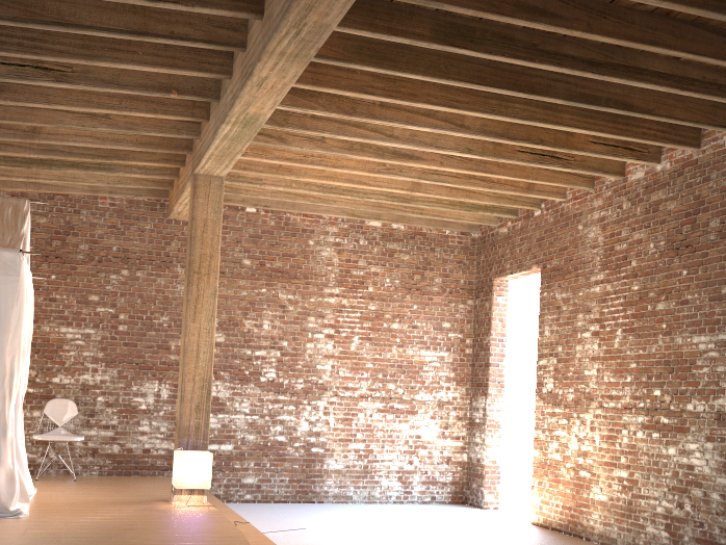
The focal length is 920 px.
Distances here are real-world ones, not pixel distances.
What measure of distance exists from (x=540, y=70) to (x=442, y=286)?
5616 millimetres

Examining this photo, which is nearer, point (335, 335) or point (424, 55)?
point (424, 55)

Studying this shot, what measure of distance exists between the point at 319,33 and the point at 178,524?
393 cm

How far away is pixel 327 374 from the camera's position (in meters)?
11.8

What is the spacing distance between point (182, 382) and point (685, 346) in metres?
4.62

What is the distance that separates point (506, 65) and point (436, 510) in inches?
247

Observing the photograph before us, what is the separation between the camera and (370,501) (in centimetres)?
1174

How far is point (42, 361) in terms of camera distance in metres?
10.8

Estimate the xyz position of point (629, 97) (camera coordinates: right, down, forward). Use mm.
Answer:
(2094, -1374, 7276)

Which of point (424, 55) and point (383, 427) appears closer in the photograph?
point (424, 55)

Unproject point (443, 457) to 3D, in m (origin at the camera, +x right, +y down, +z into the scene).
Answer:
(1.09, 2.47, 12.12)

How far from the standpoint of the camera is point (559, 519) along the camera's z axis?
975 centimetres

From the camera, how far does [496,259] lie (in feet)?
39.2

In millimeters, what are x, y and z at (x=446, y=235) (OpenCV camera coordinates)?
(1135, -495, 12494)

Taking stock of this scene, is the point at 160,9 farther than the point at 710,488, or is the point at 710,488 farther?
the point at 710,488

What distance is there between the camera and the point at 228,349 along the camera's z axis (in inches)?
450

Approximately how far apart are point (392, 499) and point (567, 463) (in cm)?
294

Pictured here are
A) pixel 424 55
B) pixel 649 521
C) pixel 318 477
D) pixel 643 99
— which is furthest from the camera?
pixel 318 477

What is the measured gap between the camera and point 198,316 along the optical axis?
8758 millimetres

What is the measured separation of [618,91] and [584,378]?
346 centimetres

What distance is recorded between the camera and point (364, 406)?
1187cm

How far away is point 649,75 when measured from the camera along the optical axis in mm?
6651

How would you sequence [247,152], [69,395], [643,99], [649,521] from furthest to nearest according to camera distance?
[69,395]
[247,152]
[649,521]
[643,99]
